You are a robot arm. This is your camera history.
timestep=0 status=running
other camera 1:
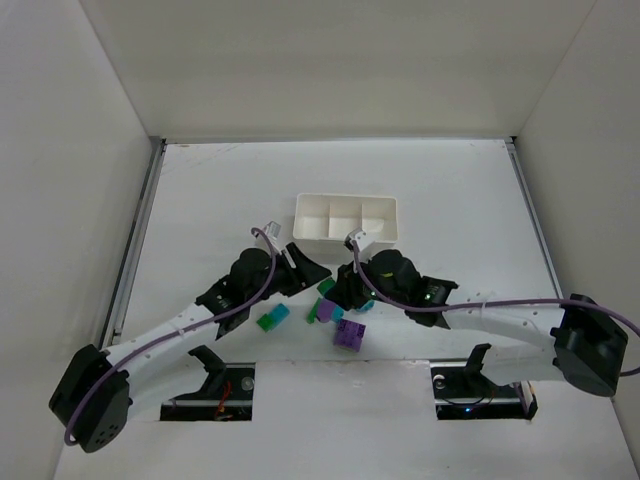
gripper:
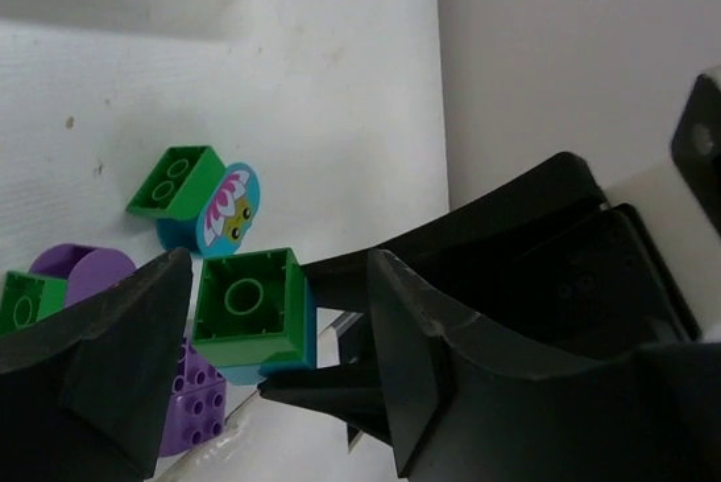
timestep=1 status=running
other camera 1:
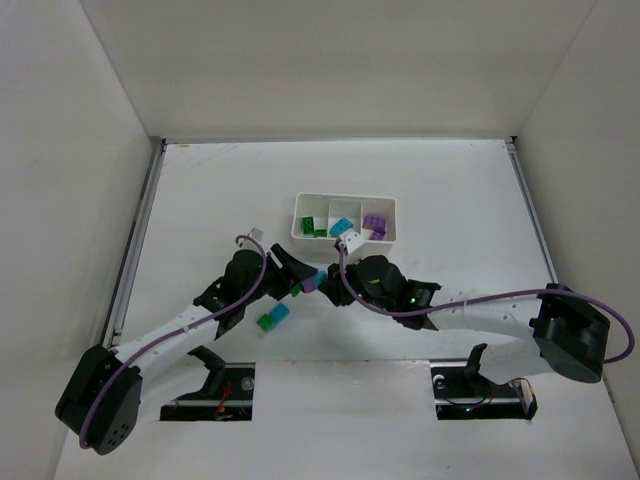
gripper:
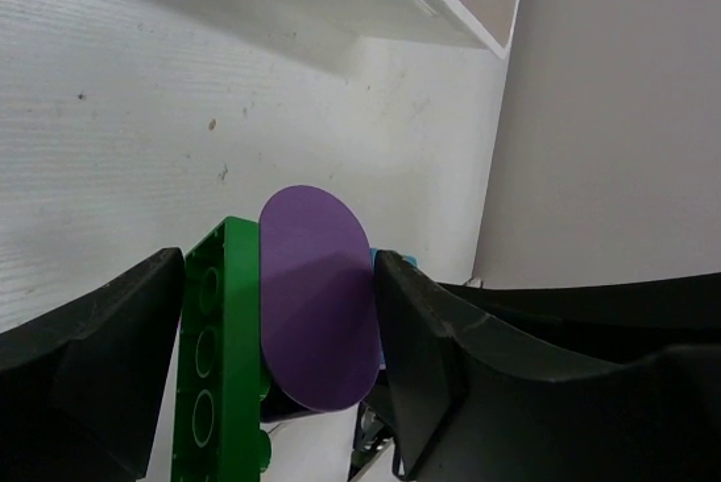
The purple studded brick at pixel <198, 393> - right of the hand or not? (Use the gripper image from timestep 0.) No
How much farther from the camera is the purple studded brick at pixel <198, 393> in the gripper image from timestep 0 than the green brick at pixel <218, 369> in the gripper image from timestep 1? 16.4 centimeters
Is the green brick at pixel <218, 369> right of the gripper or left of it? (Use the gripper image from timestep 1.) Left
